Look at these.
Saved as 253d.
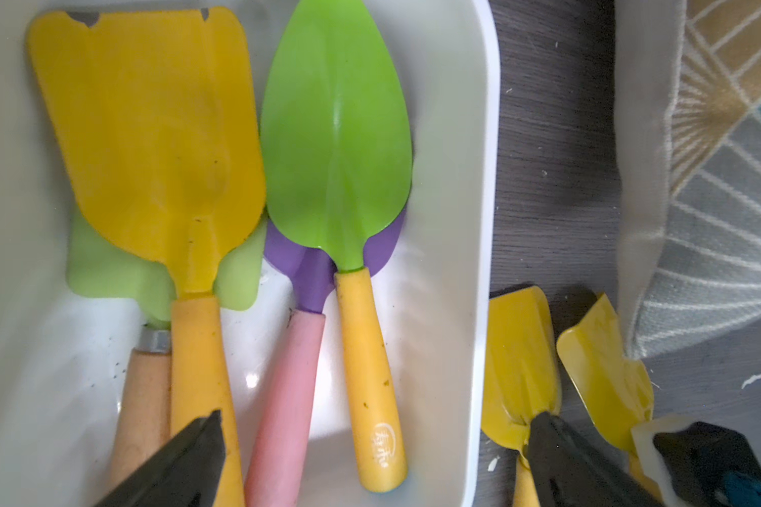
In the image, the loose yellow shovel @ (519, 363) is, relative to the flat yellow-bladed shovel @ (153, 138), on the right.
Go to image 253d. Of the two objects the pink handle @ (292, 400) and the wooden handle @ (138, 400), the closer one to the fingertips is the pink handle.
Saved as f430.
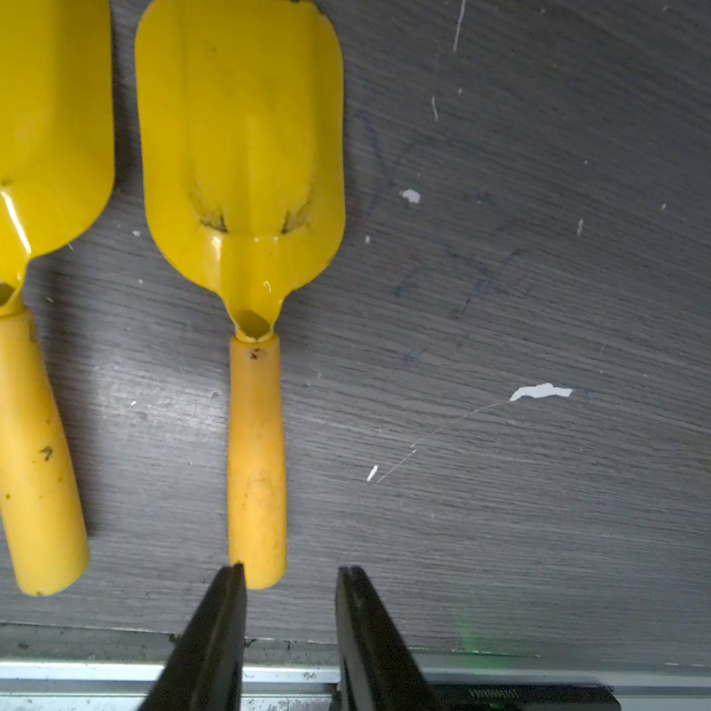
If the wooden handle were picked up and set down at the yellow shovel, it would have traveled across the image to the right.
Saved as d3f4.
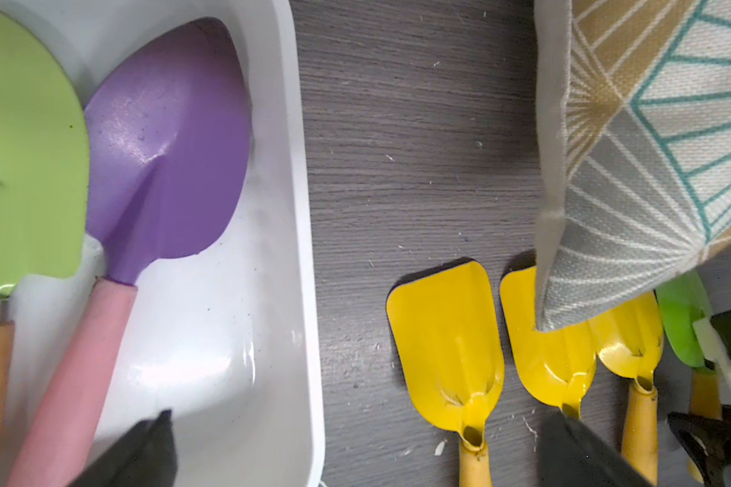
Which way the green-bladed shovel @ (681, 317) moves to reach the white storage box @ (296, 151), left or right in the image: left.
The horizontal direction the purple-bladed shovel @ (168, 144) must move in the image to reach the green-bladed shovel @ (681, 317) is right.
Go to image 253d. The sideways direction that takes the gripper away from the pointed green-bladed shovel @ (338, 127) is right.
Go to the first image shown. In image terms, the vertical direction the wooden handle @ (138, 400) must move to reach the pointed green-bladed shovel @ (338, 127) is up.
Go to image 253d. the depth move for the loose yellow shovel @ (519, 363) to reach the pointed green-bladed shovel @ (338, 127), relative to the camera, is closer
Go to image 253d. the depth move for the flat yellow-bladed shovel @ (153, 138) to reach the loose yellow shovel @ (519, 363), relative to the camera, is farther
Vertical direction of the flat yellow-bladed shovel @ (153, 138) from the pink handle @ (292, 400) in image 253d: up
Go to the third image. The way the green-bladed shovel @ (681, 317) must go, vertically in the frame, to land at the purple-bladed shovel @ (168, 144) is up.
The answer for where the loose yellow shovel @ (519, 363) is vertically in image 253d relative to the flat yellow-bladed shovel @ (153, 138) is down.
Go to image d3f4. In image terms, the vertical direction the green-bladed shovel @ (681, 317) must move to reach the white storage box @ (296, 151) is up.
